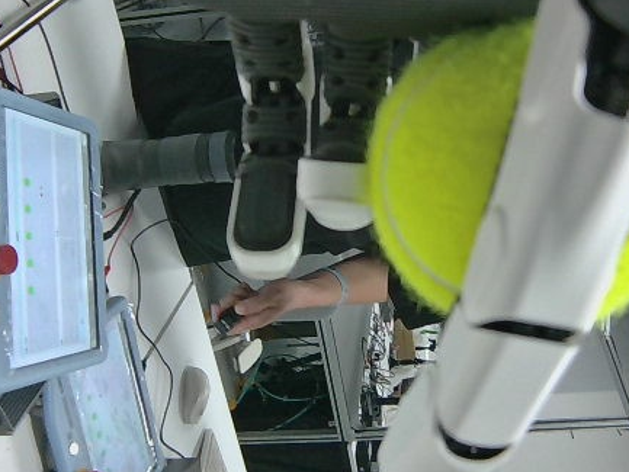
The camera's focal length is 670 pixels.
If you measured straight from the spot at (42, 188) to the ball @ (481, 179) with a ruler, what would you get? 27.2 inches
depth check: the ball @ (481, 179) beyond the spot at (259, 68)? No
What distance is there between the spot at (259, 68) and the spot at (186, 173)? 31.8 inches
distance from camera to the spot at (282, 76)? 6.5 inches
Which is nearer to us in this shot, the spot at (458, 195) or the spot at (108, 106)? The spot at (458, 195)
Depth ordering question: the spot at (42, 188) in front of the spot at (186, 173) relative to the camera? Yes
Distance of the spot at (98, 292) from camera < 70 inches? Yes
